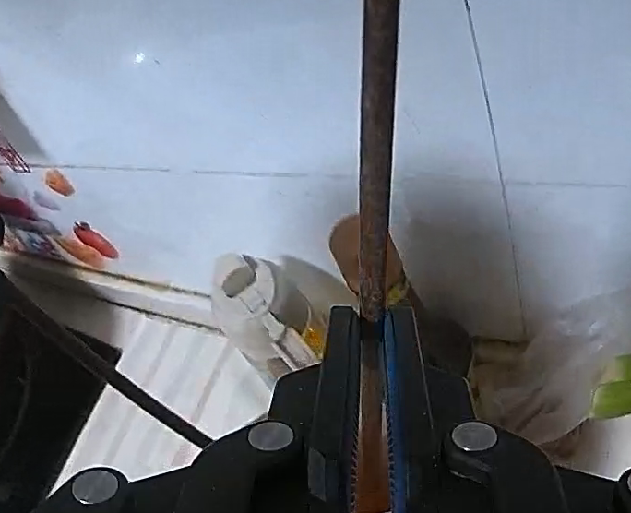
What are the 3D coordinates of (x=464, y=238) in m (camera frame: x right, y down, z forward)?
(0.091, -0.010, 0.341)

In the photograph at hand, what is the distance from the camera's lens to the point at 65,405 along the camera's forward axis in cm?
60.1

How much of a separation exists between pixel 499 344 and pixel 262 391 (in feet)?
0.747

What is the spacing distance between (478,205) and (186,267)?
1.032ft

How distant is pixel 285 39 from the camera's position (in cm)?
26.2

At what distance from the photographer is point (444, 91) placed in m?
0.253

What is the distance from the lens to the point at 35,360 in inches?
24.65

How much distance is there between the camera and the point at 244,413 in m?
0.526

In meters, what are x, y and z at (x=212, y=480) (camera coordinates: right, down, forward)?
(-0.014, 0.029, 0.069)

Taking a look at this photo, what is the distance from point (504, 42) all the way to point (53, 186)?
45.3 cm

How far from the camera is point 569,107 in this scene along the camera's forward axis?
231 millimetres

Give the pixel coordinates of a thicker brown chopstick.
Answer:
(381, 68)

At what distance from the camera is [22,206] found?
601 mm

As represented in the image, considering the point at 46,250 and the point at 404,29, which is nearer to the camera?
the point at 404,29

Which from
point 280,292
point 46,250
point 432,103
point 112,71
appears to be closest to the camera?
point 432,103

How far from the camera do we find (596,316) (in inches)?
13.26

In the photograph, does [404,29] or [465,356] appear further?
[465,356]

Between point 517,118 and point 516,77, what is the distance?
2.5 cm
